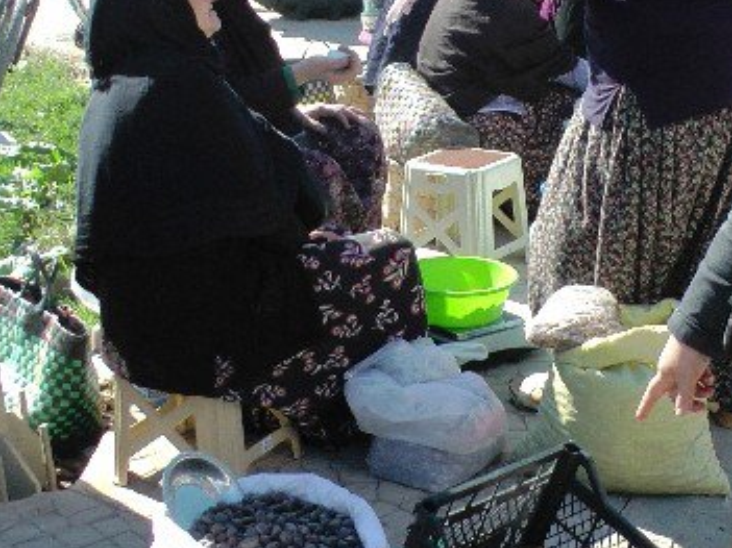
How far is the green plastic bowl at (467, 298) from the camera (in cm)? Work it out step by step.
Endpoints: (421, 279), (517, 279)
Actual span ≈ 28.5 cm
Span in pixels = 517 − 421 = 96 px
Focal length ≈ 1540 px
Depth = focal length × actual span / span in pixels = 1540 × 28.5 / 96 = 457.2 cm
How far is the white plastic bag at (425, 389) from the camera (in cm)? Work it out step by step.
Endpoints: (344, 382), (506, 415)
Actual span ≈ 40.4 cm
Span in pixels = √((506 − 344)² + (415 − 382)²) = 165 px
Depth = focal length × actual span / span in pixels = 1540 × 40.4 / 165 = 377.1 cm
